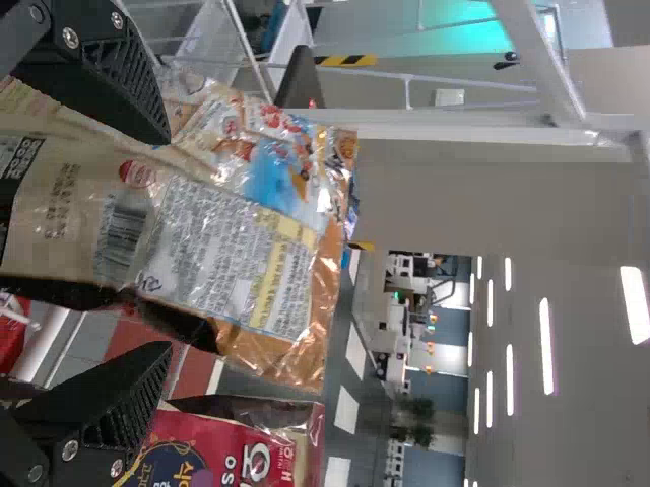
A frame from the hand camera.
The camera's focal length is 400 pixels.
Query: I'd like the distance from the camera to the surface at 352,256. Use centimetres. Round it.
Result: Maybe 581 centimetres.
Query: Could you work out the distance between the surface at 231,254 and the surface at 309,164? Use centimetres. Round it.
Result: 7 centimetres or so.
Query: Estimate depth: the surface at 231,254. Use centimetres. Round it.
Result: Its depth is about 19 centimetres.
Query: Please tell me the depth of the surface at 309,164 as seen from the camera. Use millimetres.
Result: The camera is 227 millimetres from the surface at 309,164.
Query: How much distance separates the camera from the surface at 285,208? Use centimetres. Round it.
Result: Roughly 21 centimetres from the viewpoint.
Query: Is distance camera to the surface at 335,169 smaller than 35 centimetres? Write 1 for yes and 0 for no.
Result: 1
